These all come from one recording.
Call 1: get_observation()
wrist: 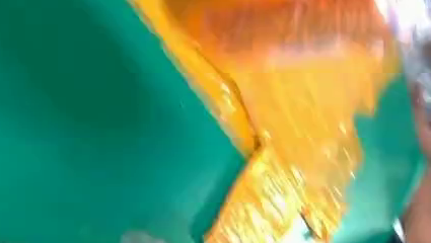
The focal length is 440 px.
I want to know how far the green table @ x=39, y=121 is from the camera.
About 27.4 centimetres.
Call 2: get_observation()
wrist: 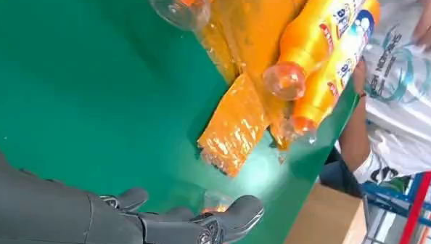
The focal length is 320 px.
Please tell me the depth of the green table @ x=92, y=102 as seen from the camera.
About 28.3 centimetres from the camera.
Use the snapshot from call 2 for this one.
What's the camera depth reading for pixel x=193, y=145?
Close to 41.4 centimetres.
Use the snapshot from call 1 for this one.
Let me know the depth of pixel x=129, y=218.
Depth: 34.2 centimetres.
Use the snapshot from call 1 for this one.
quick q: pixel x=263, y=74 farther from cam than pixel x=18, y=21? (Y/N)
Y
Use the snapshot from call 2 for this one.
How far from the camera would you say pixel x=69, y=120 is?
Roughly 26.9 centimetres.
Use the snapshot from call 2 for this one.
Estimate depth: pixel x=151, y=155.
It's 35.8 centimetres away.
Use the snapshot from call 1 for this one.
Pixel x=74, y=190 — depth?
The camera is 30.0 centimetres from pixel x=74, y=190.
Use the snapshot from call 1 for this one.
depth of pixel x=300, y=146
Roughly 50.3 centimetres.
